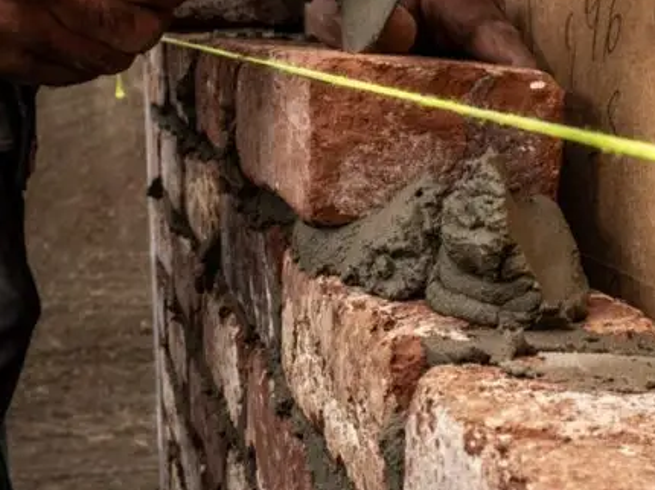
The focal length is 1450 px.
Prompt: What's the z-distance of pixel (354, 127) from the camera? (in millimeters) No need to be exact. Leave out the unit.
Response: 495

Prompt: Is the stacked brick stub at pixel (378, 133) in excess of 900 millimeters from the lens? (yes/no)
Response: No

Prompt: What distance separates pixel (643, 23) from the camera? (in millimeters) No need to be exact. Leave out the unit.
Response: 499

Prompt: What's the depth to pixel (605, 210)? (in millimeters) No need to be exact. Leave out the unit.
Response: 528

